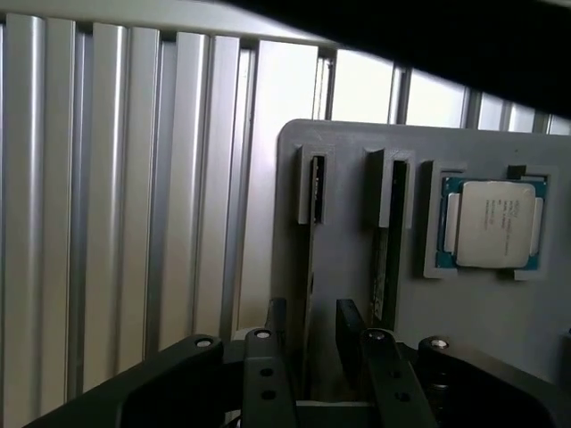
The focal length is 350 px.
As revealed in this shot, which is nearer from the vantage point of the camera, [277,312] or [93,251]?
[277,312]

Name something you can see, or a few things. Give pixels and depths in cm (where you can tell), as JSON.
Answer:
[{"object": "ram", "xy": [309, 259]}, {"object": "square silver processor chip", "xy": [491, 223], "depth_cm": 17.0}, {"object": "grey holder", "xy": [348, 168], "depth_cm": 17.9}]

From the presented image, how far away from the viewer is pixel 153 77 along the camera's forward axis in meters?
0.174

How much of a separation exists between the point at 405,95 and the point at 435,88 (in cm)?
1.6

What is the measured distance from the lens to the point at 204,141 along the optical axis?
0.179 m

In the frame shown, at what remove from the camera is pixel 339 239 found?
0.594 ft

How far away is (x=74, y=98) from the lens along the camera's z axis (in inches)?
6.83

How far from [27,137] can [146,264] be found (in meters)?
0.086

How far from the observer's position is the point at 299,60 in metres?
0.177

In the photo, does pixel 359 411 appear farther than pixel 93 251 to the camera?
No

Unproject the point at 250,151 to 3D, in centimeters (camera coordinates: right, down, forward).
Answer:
(-1.8, -3.4, 18.0)

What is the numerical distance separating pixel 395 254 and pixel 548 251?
8.5cm

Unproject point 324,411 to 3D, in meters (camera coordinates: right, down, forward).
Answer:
(0.009, 0.045, 0.082)

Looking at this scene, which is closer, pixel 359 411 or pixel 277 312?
pixel 359 411

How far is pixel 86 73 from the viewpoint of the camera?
174 mm

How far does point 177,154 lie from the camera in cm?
17.8

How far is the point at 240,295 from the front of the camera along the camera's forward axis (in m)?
0.186

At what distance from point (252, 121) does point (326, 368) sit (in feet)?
0.443
